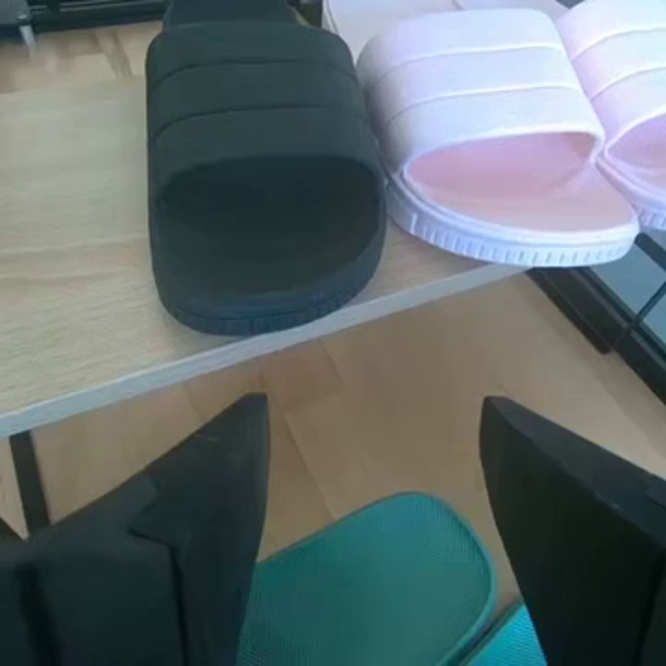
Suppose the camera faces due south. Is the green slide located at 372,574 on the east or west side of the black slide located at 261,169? west
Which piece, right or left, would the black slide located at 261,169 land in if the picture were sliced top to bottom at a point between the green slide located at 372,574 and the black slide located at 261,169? left
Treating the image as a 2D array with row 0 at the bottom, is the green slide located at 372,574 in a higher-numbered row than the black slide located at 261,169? no
